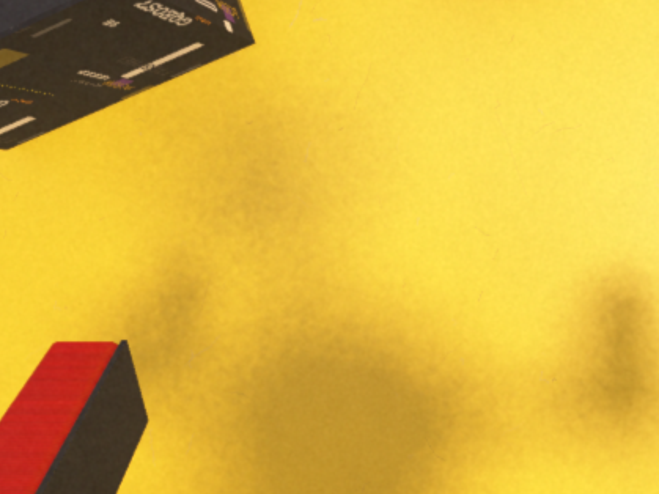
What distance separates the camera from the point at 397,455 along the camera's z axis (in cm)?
20.7

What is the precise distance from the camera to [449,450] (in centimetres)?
20.2

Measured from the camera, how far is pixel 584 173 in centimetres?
18.4

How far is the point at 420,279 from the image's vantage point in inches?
7.91

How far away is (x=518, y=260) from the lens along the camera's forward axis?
0.191m

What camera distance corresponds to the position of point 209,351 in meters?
0.224

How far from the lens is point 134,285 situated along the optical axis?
0.231m

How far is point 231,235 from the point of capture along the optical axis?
0.717 feet

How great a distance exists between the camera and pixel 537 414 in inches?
7.60
